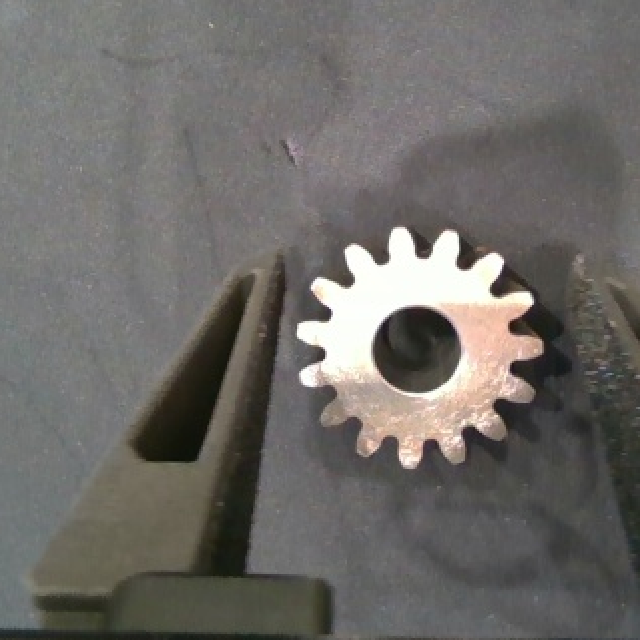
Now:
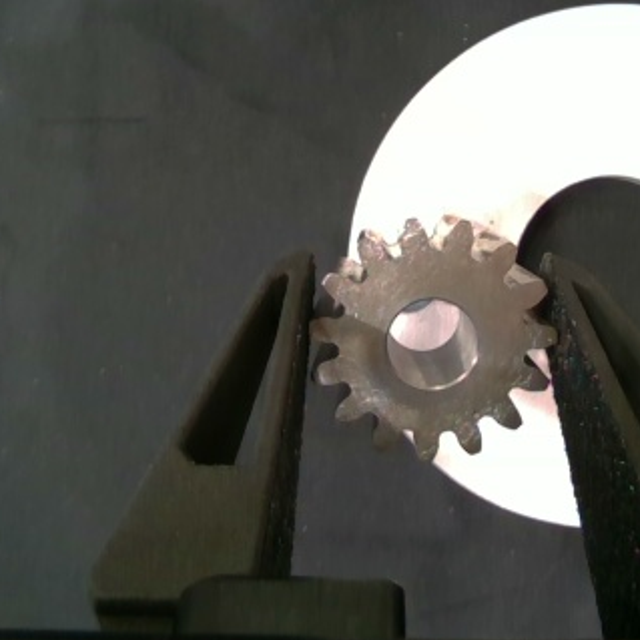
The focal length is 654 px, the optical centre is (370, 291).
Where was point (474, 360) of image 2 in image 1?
moved
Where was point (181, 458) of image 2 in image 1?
on the gripper
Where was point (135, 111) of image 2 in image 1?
out of view
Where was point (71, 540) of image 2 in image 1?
[337, 499]
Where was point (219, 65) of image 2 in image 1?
out of view
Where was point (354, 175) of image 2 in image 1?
out of view
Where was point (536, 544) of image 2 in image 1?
out of view
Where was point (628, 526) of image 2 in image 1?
on the gripper
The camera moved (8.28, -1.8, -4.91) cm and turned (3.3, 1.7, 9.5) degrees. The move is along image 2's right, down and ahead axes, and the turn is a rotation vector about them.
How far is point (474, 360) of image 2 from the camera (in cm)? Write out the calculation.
Same point in image 1: it moved, so can't triangulate
Estimated depth: about 11.1 cm
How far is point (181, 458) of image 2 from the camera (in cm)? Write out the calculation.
Same point in image 1: it moves with the camera, so can't triangulate
Estimated depth: about 7.5 cm
